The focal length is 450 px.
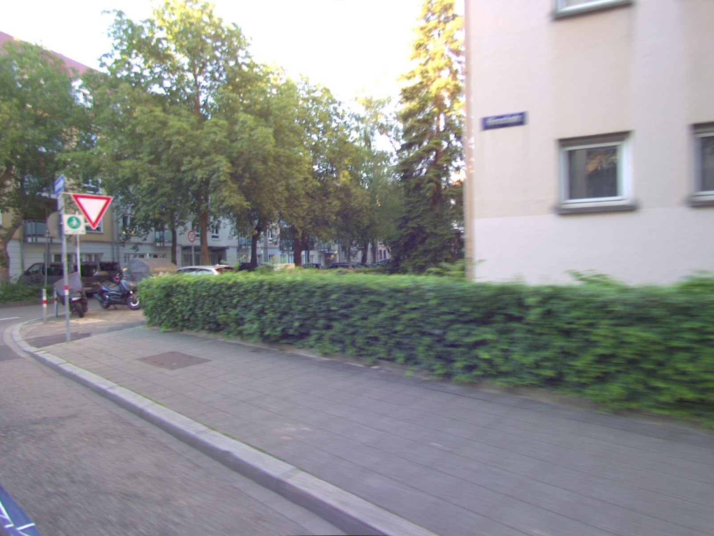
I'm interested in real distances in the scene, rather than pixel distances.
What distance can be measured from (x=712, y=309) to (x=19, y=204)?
1075 inches

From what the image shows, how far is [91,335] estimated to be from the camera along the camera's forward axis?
32.9ft

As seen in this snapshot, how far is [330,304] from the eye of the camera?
6.29 metres

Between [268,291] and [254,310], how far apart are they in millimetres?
620

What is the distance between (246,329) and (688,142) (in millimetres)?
7191

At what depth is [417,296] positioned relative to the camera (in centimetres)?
540

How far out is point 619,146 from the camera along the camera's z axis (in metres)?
6.45

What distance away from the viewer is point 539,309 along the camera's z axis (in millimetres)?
4430

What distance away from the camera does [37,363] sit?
7616 millimetres

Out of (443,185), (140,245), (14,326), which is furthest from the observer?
(140,245)

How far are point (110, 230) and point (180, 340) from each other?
94.9ft

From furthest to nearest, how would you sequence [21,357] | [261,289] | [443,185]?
[443,185], [21,357], [261,289]

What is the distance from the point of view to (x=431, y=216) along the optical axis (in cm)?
2494

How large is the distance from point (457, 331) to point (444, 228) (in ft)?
65.8

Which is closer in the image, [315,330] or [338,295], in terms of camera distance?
[338,295]

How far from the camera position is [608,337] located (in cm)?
405

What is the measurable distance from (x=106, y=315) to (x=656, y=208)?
14.5m

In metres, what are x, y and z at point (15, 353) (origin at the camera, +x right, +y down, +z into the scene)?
(-6.72, 1.64, 8.54)

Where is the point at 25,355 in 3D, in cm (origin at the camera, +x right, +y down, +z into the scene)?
(-642, 164, 841)

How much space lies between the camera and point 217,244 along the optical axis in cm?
4532

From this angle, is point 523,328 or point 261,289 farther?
point 261,289

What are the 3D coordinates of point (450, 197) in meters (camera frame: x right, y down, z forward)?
(5.00, -3.69, 24.07)

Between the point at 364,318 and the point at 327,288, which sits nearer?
the point at 364,318
